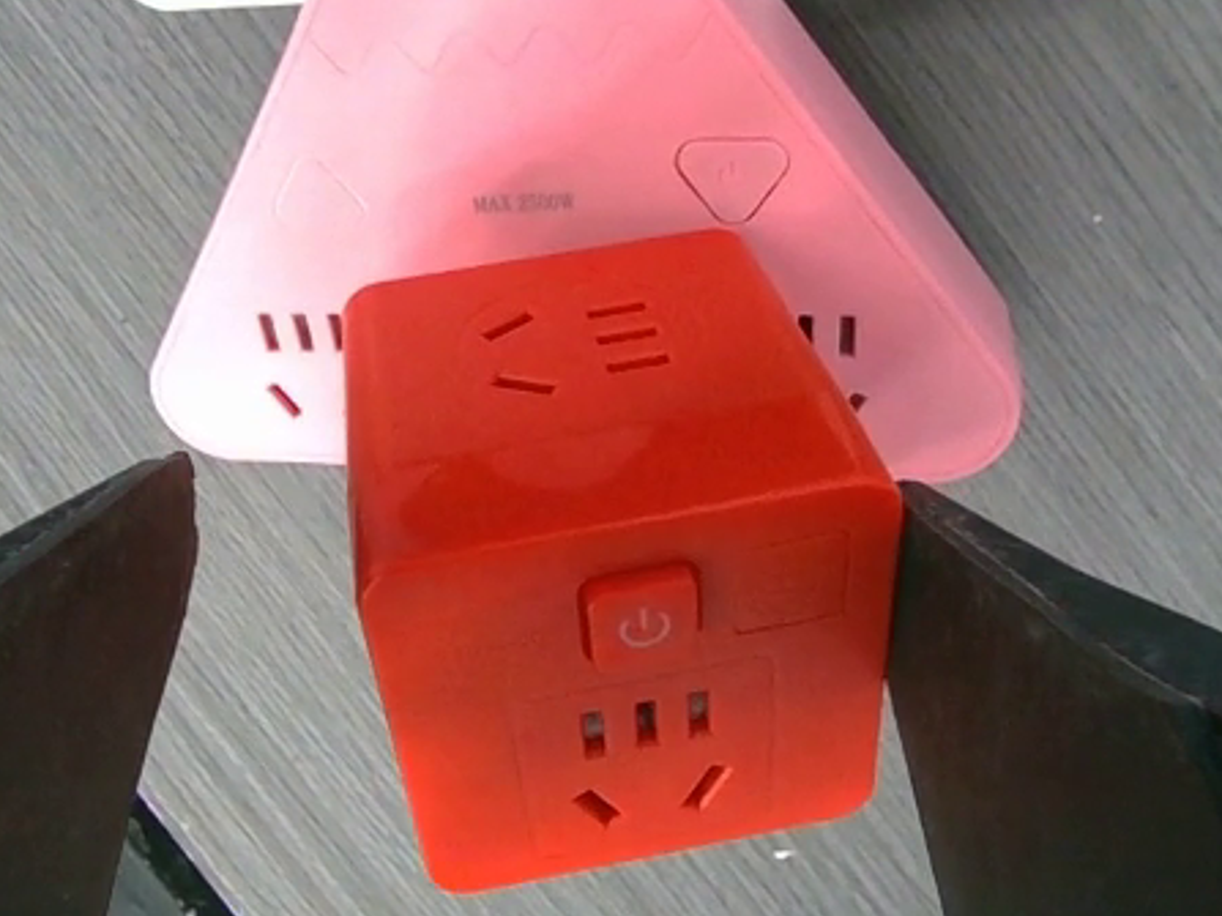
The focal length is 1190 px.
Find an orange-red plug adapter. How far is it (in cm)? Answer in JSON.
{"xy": [619, 482], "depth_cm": 12.7}
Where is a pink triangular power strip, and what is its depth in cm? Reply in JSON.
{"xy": [556, 86], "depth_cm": 17.3}
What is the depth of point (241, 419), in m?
0.21
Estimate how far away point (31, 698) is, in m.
0.10
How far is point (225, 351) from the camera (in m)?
0.20
